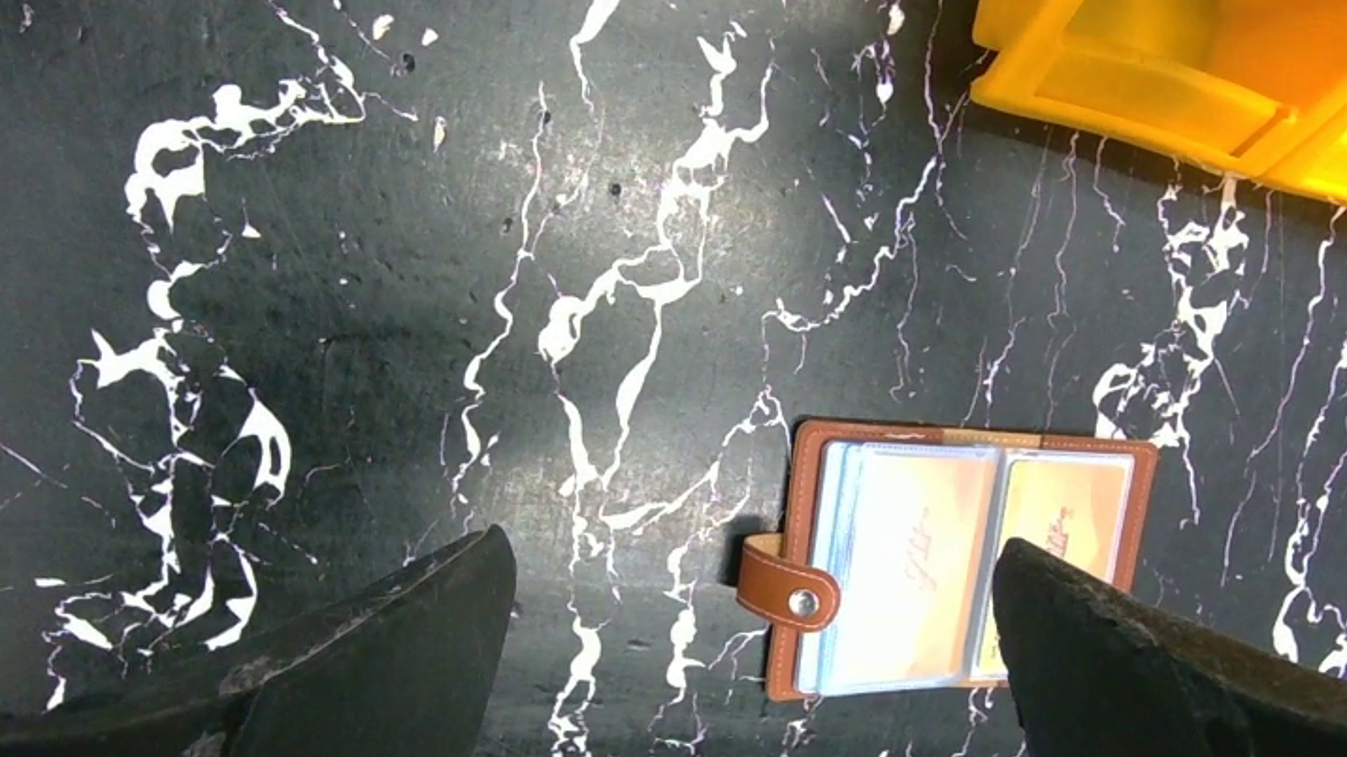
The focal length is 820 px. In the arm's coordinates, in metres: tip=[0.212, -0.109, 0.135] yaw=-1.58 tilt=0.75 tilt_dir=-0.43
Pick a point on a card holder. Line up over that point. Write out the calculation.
Card holder: pixel (788, 590)
Going straight down, the gripper lands at: (618, 437)
Offset right in the image ≈ 0.048 m
Offset up in the image ≈ -0.049 m
Image right, in the arm's axes = (cos(yaw), sin(yaw)) = (cos(-1.58), sin(-1.58)) = (-0.009, -1.000)
Image up, in the arm's axes = (-sin(yaw), cos(yaw)) = (1.000, -0.009)
Move = offset right * image right + offset up * image up = 0.048 * (-0.009, -1.000) + (-0.049) * (1.000, -0.009) = (-0.049, -0.048) m
Goal = tip + move = (0.212, -0.109) + (-0.049, -0.048) = (0.163, -0.157) m
Distance to move = sqrt((-0.049)^2 + (-0.048)^2) = 0.069 m
Already lined up (within 0.02 m)? 0.069 >= 0.02, so no
